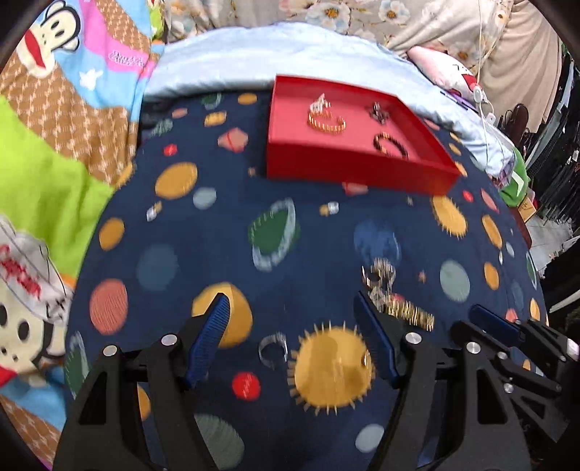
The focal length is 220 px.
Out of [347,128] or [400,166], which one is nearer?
[400,166]

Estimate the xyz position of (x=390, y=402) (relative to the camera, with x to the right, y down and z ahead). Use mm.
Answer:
(79, 130, 125)

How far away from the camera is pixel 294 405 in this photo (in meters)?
0.123

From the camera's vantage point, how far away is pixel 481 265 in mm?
204

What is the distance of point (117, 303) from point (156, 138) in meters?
0.245

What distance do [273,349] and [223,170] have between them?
7.50 inches

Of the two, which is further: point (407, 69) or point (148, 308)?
point (407, 69)

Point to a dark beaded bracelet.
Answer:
(390, 144)

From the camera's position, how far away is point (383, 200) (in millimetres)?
234

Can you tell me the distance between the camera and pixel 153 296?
0.498ft

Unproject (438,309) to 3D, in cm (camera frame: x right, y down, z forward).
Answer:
(14.2, 7.0, 17.1)

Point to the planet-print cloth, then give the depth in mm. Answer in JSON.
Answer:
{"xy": [217, 224], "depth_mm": 196}

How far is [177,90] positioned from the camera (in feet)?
1.035

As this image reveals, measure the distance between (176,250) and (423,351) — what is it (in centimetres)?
18.9

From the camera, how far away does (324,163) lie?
0.213 meters

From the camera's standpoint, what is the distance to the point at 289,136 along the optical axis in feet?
0.919

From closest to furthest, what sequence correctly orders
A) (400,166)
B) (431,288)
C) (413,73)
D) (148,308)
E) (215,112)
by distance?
1. (148,308)
2. (431,288)
3. (400,166)
4. (215,112)
5. (413,73)

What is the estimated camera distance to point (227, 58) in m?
0.405

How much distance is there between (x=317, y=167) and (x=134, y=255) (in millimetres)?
198

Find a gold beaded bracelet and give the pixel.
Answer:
(326,121)
